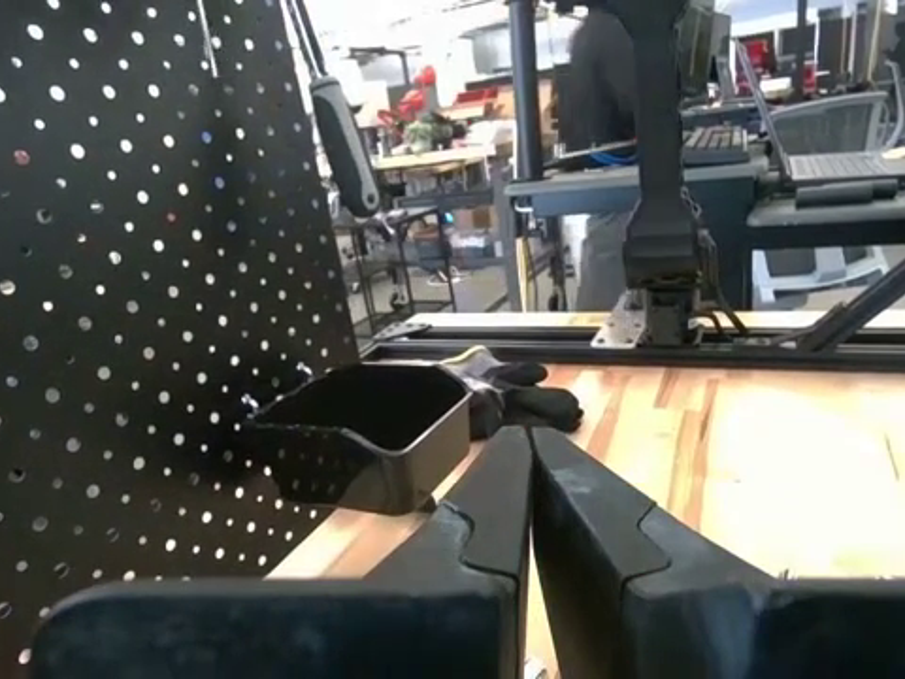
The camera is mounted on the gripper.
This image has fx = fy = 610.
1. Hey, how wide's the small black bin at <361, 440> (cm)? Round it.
Somewhere near 13 cm.
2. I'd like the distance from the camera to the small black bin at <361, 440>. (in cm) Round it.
31 cm or so.
